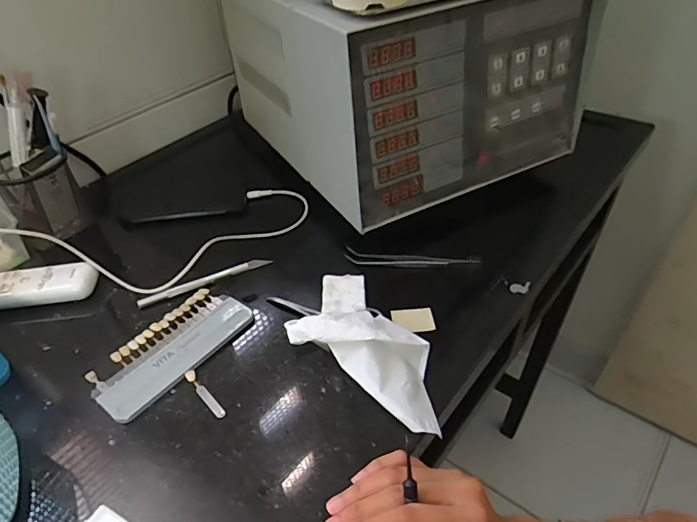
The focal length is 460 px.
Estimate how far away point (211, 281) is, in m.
0.474
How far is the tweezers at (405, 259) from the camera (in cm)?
50.6
